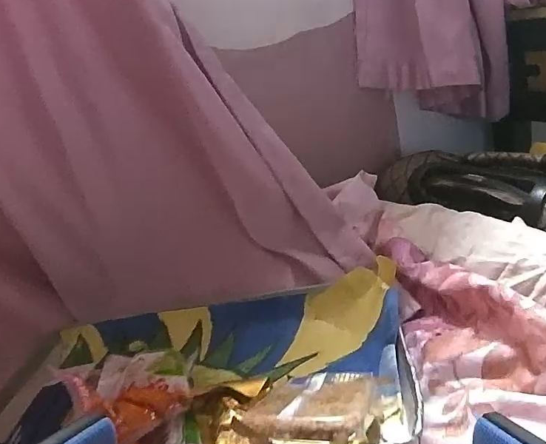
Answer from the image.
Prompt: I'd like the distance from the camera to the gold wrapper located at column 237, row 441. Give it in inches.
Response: 13.4 in

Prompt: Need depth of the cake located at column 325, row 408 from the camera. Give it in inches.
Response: 12.6 in

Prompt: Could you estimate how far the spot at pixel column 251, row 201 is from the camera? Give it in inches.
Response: 22.9 in

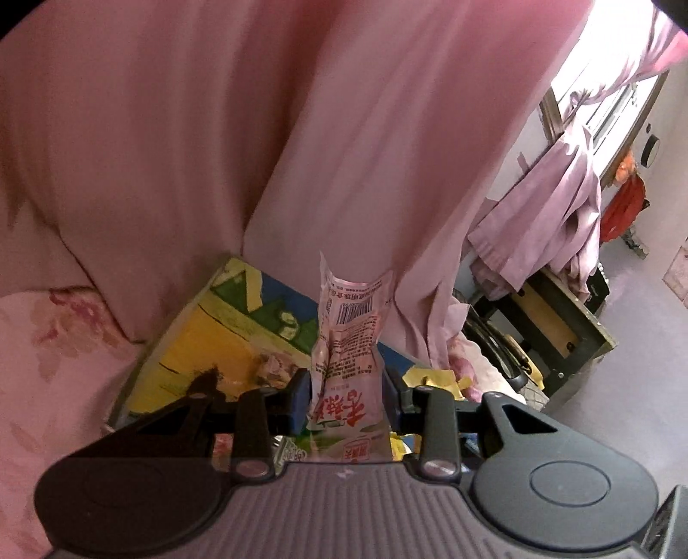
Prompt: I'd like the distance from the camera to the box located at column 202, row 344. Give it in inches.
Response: 9.9 in

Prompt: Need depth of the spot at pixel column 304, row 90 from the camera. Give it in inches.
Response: 9.1 in

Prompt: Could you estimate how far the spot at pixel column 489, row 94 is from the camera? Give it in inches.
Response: 11.4 in

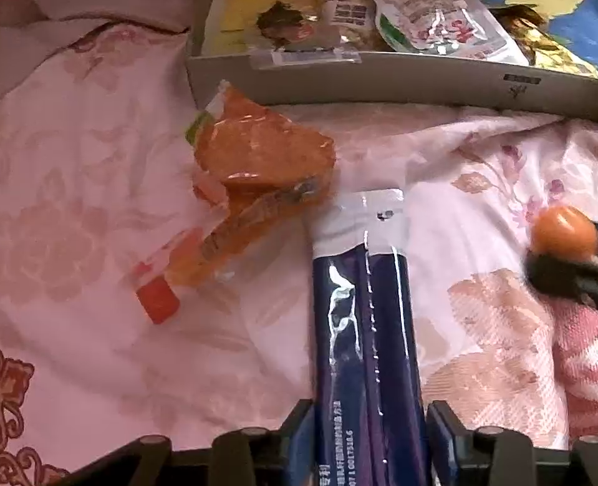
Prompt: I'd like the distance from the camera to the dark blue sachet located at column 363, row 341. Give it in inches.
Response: 6.1 in

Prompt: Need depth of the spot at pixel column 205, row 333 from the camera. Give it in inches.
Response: 6.9 in

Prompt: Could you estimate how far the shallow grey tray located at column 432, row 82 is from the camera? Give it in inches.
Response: 9.3 in

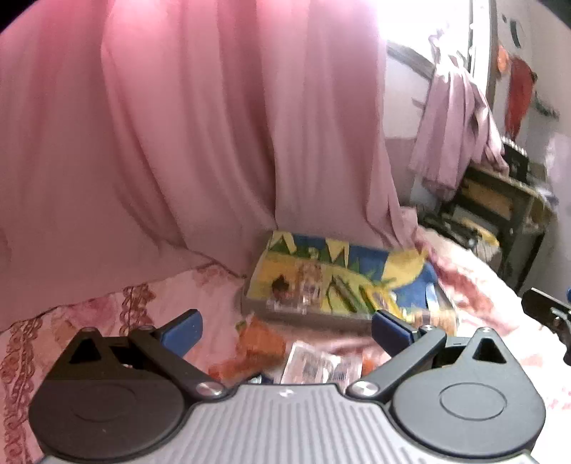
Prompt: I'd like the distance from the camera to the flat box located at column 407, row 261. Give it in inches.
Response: 21.8 in

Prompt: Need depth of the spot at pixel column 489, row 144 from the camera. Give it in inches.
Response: 26.0 in

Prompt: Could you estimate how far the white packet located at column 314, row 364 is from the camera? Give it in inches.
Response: 11.9 in

